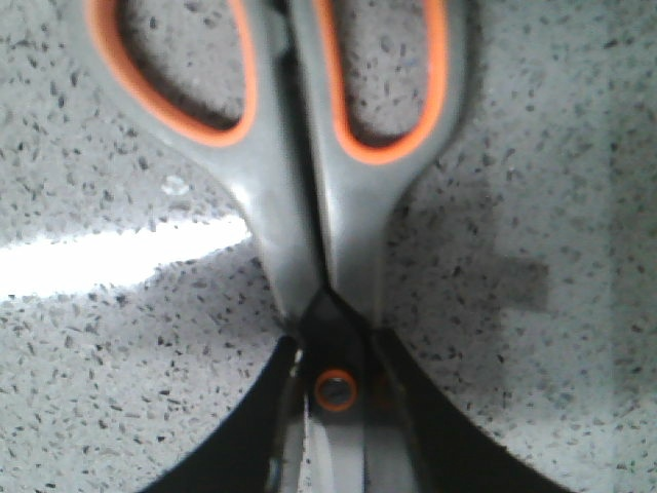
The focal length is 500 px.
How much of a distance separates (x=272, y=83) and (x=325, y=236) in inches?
1.37

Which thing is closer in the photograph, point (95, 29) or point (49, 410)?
point (95, 29)

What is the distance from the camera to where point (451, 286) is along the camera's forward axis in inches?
4.90

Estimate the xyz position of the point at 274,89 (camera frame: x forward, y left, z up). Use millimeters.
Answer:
(105, 12, 30)

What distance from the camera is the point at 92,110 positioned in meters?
0.12

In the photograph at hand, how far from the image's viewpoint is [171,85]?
11.3cm

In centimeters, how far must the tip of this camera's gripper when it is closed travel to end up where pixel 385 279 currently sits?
2.5

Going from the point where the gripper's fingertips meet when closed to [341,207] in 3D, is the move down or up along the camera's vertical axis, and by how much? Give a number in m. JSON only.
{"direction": "up", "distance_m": 0.038}

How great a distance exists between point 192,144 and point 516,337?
0.09m

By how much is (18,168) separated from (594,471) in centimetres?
16.5

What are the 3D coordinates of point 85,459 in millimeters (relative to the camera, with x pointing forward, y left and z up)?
(138, 67, -61)

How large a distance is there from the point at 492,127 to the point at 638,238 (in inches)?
1.76

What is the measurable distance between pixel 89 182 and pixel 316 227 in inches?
2.19

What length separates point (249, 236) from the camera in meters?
0.12

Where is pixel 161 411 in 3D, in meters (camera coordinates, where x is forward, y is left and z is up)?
(0.134, 0.045, -0.046)

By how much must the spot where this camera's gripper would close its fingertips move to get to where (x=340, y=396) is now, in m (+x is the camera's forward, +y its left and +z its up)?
(0.000, -0.001, -0.006)

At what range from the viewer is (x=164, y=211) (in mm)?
122

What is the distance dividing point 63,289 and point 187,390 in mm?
40

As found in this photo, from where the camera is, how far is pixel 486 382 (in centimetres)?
13.0

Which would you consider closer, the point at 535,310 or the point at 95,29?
the point at 95,29

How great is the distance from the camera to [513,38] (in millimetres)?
111

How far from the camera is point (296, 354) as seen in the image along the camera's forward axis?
0.12m

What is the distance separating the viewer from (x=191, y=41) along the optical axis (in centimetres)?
11.0

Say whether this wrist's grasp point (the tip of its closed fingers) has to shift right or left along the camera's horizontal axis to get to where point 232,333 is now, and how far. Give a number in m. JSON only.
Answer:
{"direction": "left", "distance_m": 0.026}

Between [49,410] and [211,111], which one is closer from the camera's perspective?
[211,111]
